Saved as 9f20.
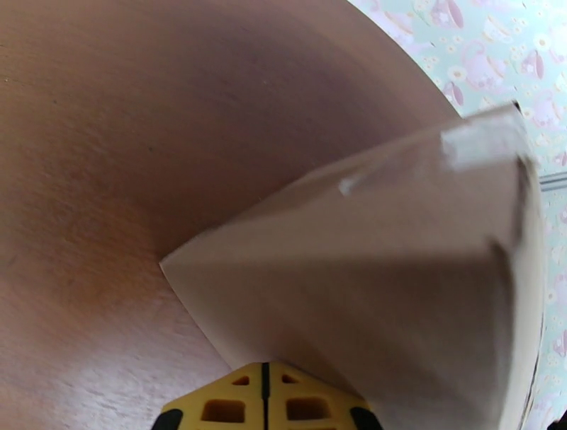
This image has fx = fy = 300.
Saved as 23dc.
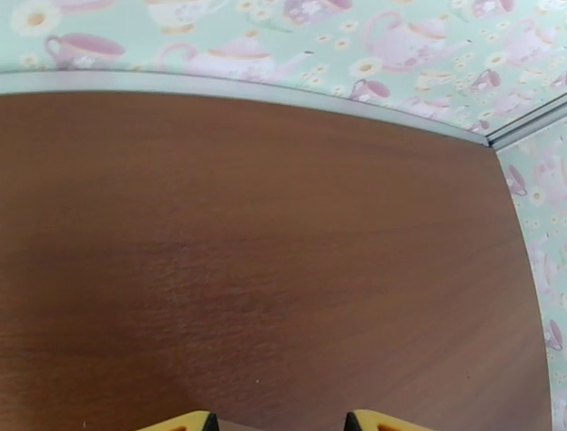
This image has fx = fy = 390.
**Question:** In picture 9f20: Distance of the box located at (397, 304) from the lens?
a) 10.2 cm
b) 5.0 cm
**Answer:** b) 5.0 cm

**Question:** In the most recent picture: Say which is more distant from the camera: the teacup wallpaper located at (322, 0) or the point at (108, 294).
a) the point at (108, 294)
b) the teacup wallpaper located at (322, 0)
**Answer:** b) the teacup wallpaper located at (322, 0)

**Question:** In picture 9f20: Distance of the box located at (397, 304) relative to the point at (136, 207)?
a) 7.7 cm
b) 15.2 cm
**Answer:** b) 15.2 cm

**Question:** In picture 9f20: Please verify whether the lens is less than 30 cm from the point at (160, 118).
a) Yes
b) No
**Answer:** a) Yes

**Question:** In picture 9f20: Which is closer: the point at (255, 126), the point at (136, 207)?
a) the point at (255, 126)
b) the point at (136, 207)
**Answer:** b) the point at (136, 207)

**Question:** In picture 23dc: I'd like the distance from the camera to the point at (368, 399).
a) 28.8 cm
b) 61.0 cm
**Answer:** a) 28.8 cm

